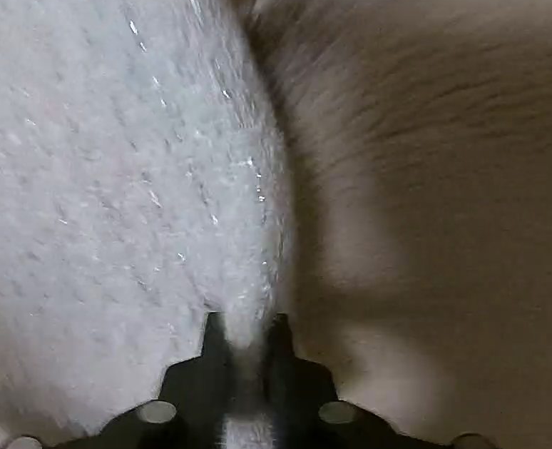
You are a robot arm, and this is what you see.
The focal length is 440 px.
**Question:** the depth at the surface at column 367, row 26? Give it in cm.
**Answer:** 12.7 cm

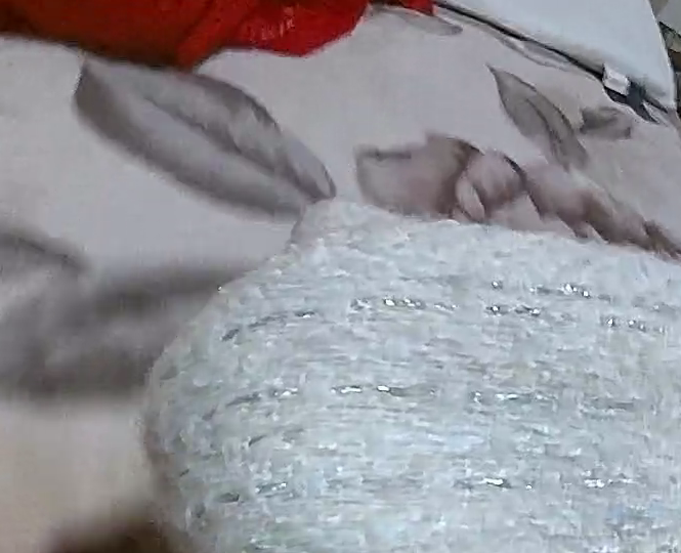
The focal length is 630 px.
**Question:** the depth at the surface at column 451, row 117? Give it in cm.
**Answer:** 60.8 cm

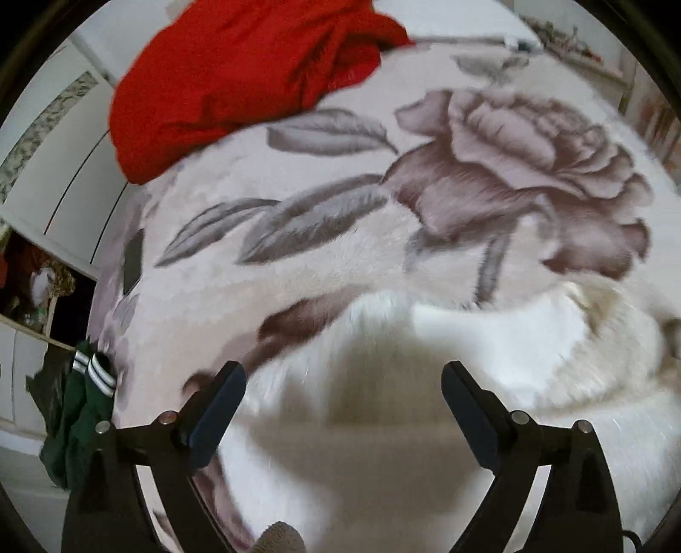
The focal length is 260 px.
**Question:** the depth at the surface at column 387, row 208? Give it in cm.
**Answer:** 28.3 cm

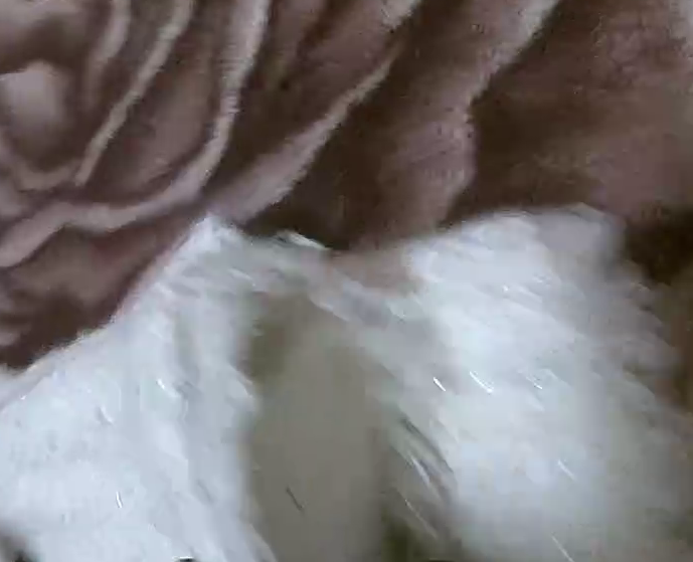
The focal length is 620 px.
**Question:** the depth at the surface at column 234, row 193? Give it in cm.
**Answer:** 17.5 cm

